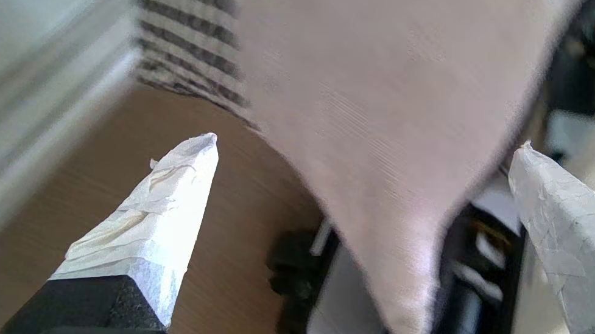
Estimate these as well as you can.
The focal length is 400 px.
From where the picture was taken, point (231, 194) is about 0.68 m away.
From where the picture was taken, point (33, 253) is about 0.54 m away.
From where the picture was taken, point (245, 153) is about 0.72 m away.
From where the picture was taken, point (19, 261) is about 0.53 m away.
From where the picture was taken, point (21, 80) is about 0.49 m away.
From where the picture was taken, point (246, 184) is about 0.70 m away.
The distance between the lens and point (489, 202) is 0.58 m.
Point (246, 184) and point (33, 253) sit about 0.31 m from each other.
